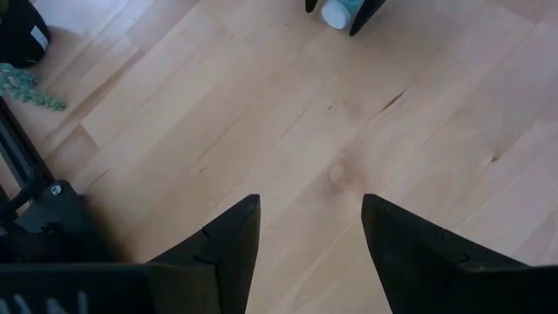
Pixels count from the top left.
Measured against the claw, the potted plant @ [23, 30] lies left.
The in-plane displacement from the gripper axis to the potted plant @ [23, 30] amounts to 0.30 m left and 0.09 m up.
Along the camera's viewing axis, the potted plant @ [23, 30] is 0.32 m out.
